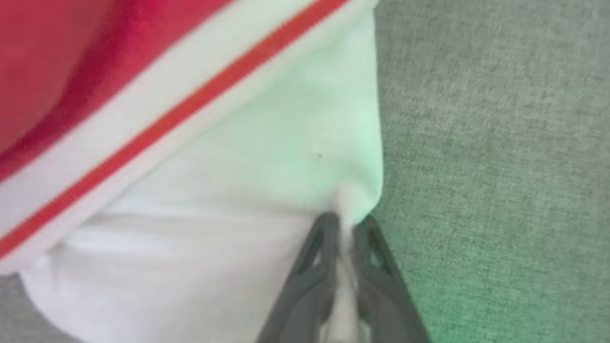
How far from the camera would you say the white sleeve at pixel <226, 193> is? I need it in millimetres. Tell me briefly. Looks like 95 mm.
How far from the camera would you say the spot at pixel <239, 196> is? I need it in millimetres. Tell me briefly. Looks like 94 mm.
How far from the camera would you say the spot at pixel <510, 144> is? I need it in millimetres. Tell me briefly. Looks like 102 mm.
